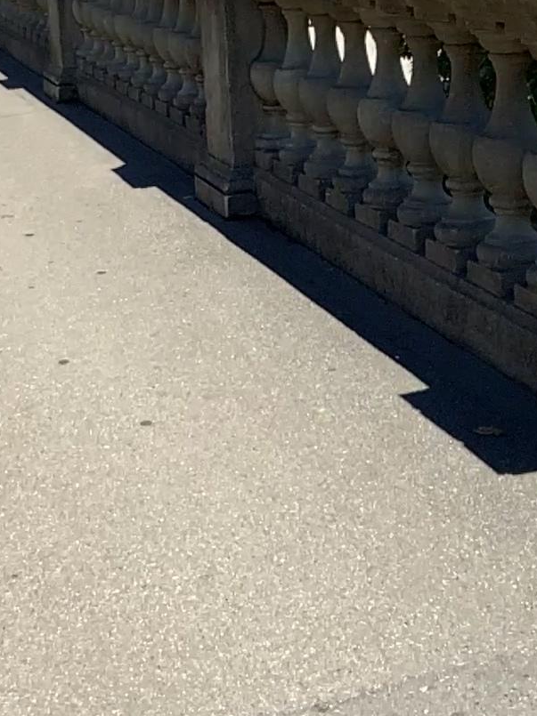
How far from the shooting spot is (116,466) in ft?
10.8

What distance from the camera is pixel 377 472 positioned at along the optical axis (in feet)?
10.5

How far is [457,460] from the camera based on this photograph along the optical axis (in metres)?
3.23

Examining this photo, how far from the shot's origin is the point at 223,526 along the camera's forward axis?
2983 mm

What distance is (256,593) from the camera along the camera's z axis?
8.91 ft
